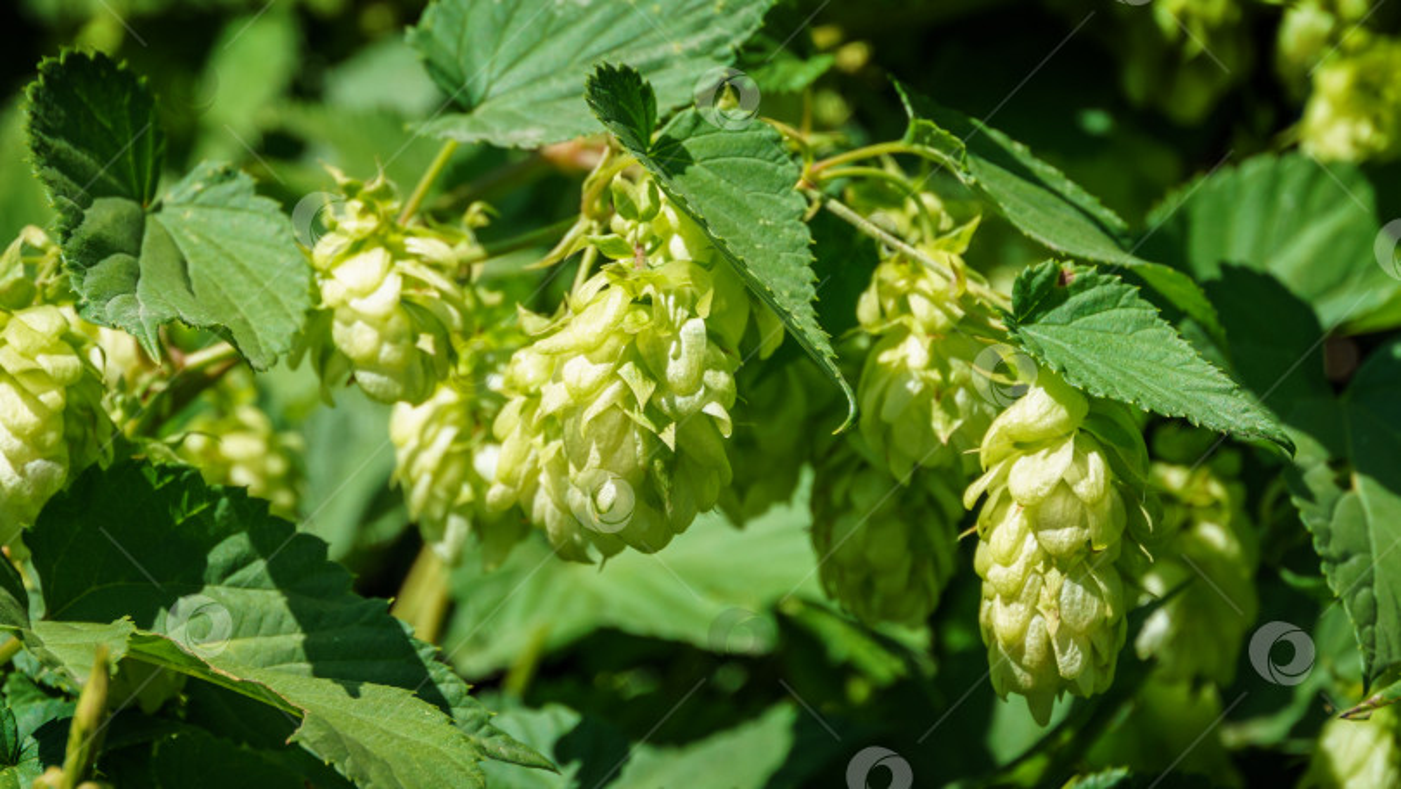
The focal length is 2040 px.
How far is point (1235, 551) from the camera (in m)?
0.262
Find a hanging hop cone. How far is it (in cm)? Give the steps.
Position in the image: (626, 395)
Edges: (568, 558), (689, 222)
Size in pixels = √((689 - 568)² + (558 - 222)²) = 357 px
Real size ≈ 3.9 cm
Distance from the camera = focal length · real size / size in pixels = 2040 · 3.9 / 357 = 22.3 cm
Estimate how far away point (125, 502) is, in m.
0.236
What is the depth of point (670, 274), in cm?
22.1
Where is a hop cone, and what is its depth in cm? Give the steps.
Position in the image: (1054, 544)
Edges: (1043, 720), (1057, 378)
Size in pixels = √((1057 - 1043)² + (720 - 378)²) = 342 px
Real size ≈ 3.7 cm
Distance from the camera = focal length · real size / size in pixels = 2040 · 3.7 / 342 = 22.1 cm
